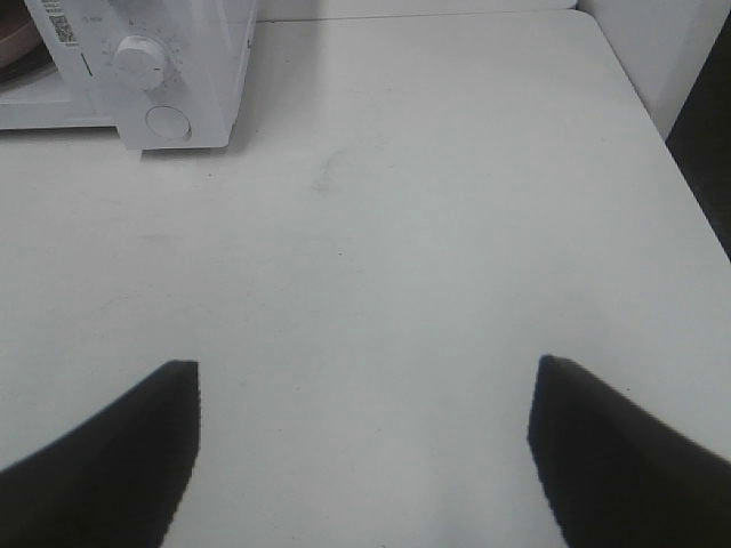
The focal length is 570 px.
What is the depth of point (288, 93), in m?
0.59
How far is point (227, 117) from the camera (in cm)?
51.0
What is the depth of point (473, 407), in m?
0.37
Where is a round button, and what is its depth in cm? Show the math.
Pixel: (141, 62)
Edges: (132, 88), (148, 38)
Size in the image = √((148 − 132)² + (88 − 38)²) = 52 px
Real size ≈ 4.1 cm
Distance from the camera = focal length × real size ÷ size in the image = 570 × 4.1 ÷ 52 = 44.9 cm
